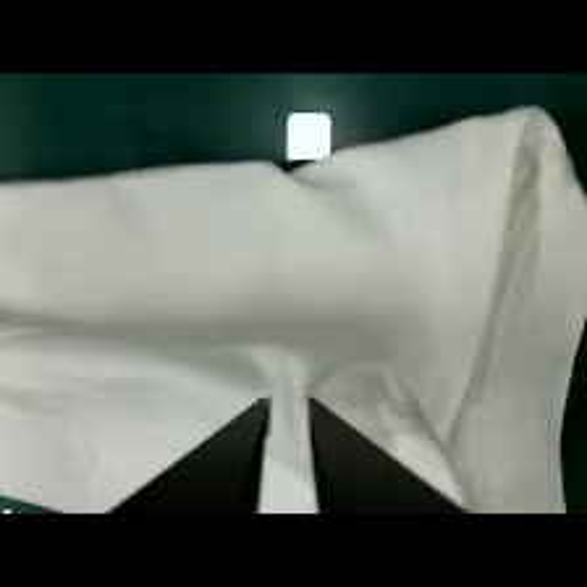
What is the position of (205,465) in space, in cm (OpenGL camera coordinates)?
(-1.0, -2.8, -12.2)

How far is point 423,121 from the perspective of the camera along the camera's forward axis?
0.23 meters

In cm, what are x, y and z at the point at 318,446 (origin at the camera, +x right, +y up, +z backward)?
(1.4, -2.7, -13.6)

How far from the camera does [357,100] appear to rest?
23.4 centimetres

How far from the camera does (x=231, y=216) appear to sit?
255 mm

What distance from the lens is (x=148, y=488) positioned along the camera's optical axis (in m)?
0.11

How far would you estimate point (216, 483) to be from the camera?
4.52 inches

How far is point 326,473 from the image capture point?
12.9 centimetres

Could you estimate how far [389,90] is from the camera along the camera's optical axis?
0.23 m

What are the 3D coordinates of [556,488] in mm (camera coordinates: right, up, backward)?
(124, -67, -248)

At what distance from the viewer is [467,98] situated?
0.720 ft

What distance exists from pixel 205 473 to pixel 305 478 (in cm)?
17.3

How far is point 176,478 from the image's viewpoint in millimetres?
117
